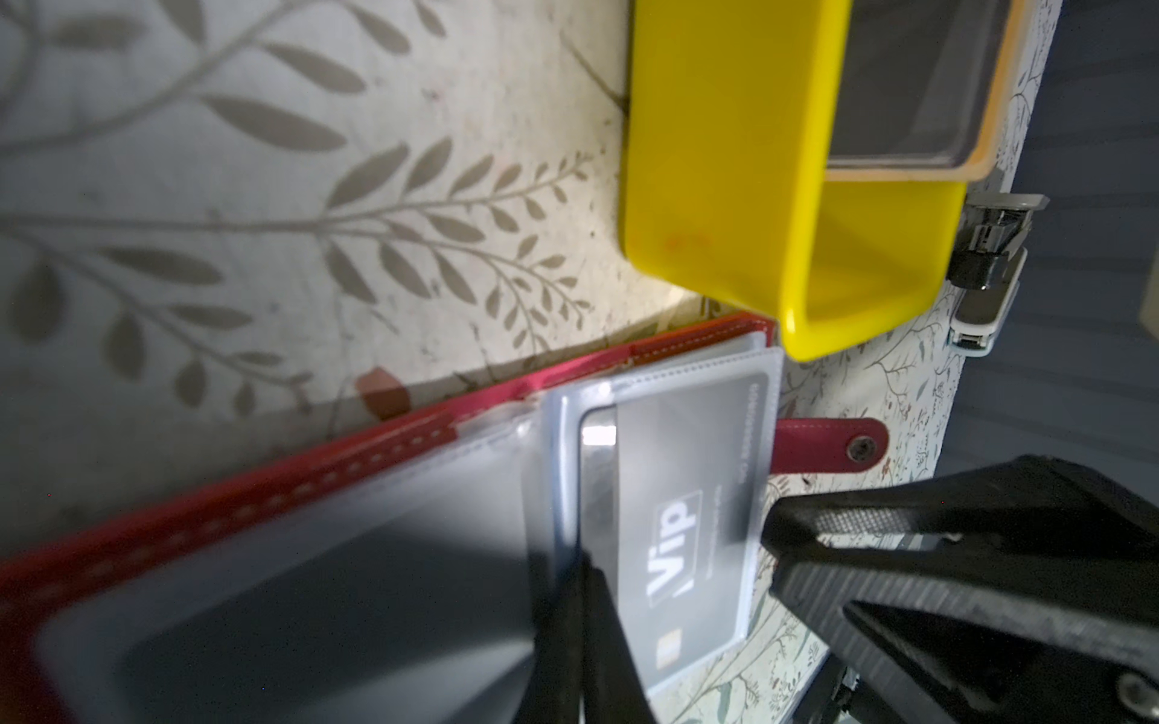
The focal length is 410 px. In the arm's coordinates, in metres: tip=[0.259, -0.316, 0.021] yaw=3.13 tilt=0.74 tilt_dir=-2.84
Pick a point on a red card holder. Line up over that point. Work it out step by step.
Red card holder: pixel (189, 520)
Where the gripper would land: (564, 579)
Offset right in the picture: about -0.060 m
Offset up in the picture: about 0.043 m
Picture right, in the arm's axes = (cos(yaw), sin(yaw)) = (cos(3.13), sin(3.13)) = (-1.000, 0.012)
Picture up, in the arm's axes = (-sin(yaw), cos(yaw)) = (-0.012, -1.000)
Move = offset right * picture right + offset up * picture up = -0.060 * (-1.000, 0.012) + 0.043 * (-0.012, -1.000) = (0.059, -0.044) m
Goal = tip + move = (0.259, -0.316) + (0.059, -0.044) = (0.318, -0.360) m
Distance to move = sqrt(0.059^2 + (-0.044)^2) = 0.074 m
Lined up before the move (within 0.02 m)? 0.074 >= 0.02, so no
